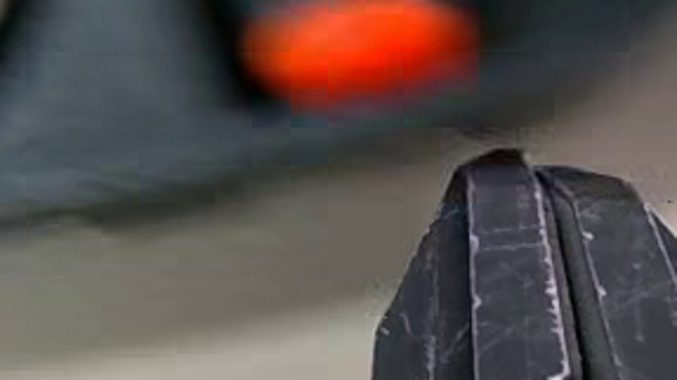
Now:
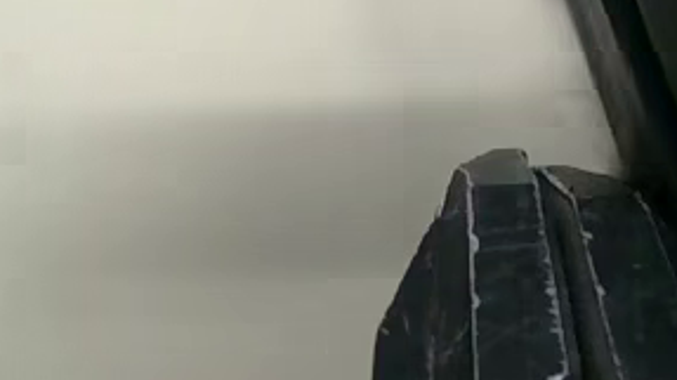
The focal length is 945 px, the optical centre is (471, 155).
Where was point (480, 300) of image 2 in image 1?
on the gripper
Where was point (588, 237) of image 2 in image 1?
on the gripper
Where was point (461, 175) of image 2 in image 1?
on the gripper
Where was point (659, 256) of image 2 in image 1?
on the gripper
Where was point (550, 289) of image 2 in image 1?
on the gripper
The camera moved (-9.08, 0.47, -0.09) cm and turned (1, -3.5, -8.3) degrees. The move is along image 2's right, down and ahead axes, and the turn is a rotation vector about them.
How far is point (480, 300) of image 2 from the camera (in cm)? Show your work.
Match in image 1: it moves with the camera, so can't triangulate
Depth by eye ≈ 6.7 cm
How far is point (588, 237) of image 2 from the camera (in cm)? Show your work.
Match in image 1: it moves with the camera, so can't triangulate
Depth by eye ≈ 7.5 cm
